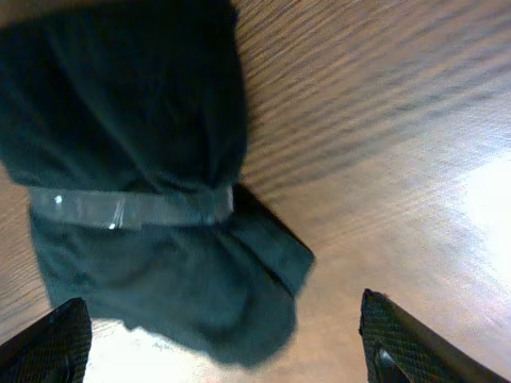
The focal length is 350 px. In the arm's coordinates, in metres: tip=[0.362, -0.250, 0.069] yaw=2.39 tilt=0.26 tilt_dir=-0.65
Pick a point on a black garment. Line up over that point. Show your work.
Black garment: pixel (98, 88)
Going straight down, the gripper lands at: (241, 228)
Gap right in the image ≈ -0.052 m
Gap up in the image ≈ 0.051 m
Image right, in the arm's axes = (cos(yaw), sin(yaw)) = (cos(2.39), sin(2.39)) = (-0.731, 0.683)
Image up, in the arm's axes = (-sin(yaw), cos(yaw)) = (-0.683, -0.731)
Move = gap right × image right + gap up × image up = -0.052 × (-0.731, 0.683) + 0.051 × (-0.683, -0.731) = (0.003, -0.073) m
Target = tip + move = (0.362, -0.250) + (0.003, -0.073) = (0.365, -0.323) m
Length of the move = √(0.003² + (-0.073)²) = 0.073 m
Lined up already (within 0.02 m)? 0.073 ≥ 0.02, so no
